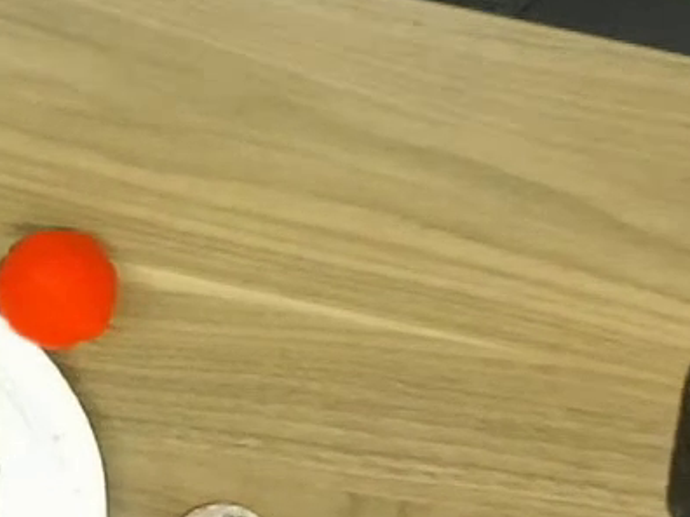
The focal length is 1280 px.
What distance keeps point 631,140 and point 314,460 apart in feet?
0.59

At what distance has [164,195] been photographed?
0.49 m

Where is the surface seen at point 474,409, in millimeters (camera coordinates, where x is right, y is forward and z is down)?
(52, 553, 63)

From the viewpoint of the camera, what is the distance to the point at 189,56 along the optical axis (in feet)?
1.57

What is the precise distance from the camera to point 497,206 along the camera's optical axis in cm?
52.3

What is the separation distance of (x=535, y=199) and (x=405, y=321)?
7.0 cm

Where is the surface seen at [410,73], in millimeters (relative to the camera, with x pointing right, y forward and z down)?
(23, 497, -70)

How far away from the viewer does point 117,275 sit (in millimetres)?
469

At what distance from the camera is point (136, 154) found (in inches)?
19.15

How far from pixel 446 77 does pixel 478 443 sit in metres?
0.16

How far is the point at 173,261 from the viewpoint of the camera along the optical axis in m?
0.50

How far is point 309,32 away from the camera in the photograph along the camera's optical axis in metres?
0.48

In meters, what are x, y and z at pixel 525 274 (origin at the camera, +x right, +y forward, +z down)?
(0.070, 0.536, 0.006)

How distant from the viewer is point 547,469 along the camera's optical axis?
56.9cm

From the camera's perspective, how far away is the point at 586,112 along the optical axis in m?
0.52
